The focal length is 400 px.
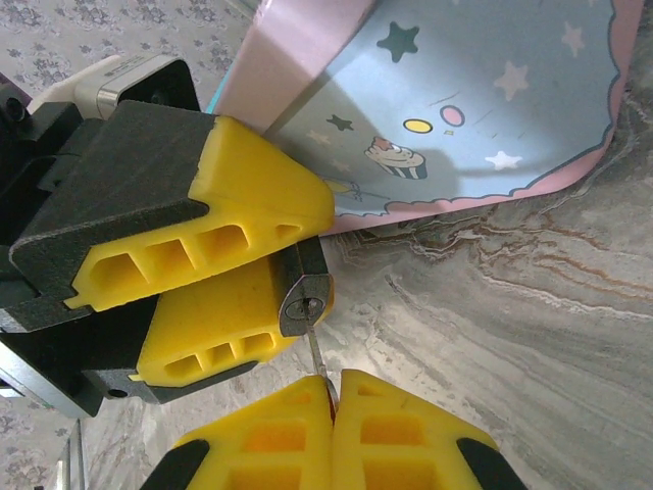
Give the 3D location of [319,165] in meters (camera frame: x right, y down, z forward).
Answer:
(-0.002, -0.021, 0.105)

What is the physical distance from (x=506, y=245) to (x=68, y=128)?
0.133m

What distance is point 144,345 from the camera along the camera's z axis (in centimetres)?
11.1

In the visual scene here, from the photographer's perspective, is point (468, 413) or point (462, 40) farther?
point (468, 413)

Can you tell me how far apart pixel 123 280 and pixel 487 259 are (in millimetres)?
104

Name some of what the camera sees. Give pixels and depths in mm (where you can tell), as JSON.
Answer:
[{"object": "pale blue cartoon-printed tin box", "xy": [459, 101], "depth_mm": 78}, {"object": "thin silvery key", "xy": [317, 359]}, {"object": "grey-veined marble tabletop", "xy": [532, 338], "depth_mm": 107}, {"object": "small black-bodied padlock", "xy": [304, 296], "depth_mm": 100}]

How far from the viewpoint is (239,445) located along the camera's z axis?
64 mm

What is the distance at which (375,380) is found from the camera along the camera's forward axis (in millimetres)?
87

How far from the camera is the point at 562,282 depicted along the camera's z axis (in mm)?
106

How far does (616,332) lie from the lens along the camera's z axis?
0.092m

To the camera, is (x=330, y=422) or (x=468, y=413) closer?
(x=330, y=422)

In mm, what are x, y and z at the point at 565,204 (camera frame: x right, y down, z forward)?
(69, -12, 115)

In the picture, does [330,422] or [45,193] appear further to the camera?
[45,193]

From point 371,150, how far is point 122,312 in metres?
0.087

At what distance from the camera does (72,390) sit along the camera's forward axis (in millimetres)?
108

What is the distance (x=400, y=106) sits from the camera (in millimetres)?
79

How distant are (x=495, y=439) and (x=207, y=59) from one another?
70.9 centimetres

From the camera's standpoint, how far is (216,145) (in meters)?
0.085
